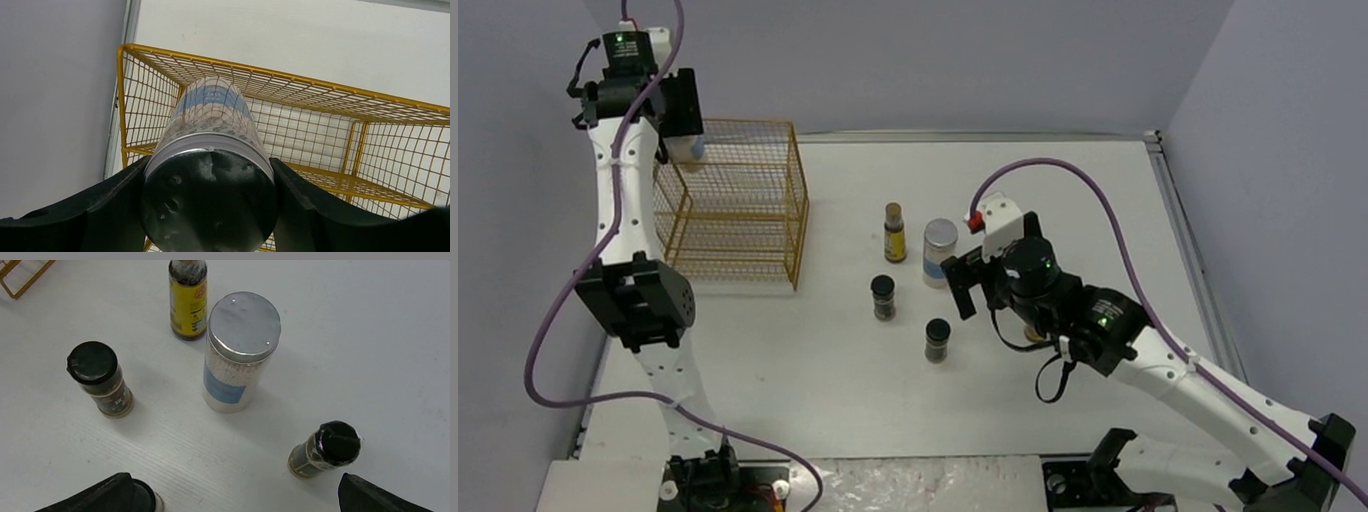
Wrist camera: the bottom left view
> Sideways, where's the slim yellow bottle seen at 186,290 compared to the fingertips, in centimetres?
4.7 centimetres to the left, more or less.
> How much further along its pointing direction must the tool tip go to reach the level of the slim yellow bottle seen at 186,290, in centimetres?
Looks like 23.5 centimetres.
